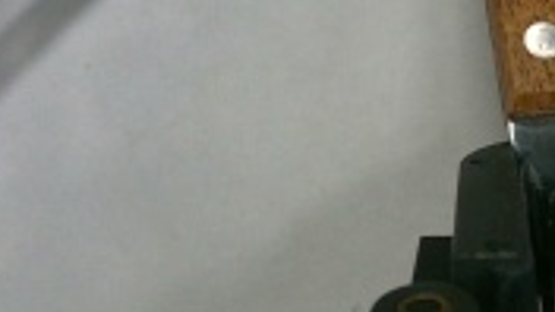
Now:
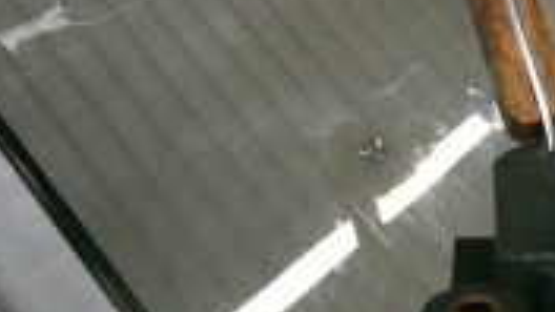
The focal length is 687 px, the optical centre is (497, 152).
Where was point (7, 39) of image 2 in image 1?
out of view
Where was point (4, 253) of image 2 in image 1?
out of view
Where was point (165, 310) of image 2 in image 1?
out of view
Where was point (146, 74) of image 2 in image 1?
out of view
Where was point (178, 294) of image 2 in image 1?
out of view
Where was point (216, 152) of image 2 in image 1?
out of view
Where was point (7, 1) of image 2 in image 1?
out of view
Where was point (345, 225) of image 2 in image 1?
out of view
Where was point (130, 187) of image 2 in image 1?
out of view
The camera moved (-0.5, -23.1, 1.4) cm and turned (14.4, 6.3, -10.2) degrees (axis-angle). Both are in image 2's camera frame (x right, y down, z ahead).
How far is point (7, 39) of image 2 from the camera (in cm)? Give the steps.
In image 1: out of view, so can't triangulate
Depth by eye ≈ 20.3 cm
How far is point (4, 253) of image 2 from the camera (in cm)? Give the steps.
In image 1: out of view, so can't triangulate
Depth by eye ≈ 17.7 cm
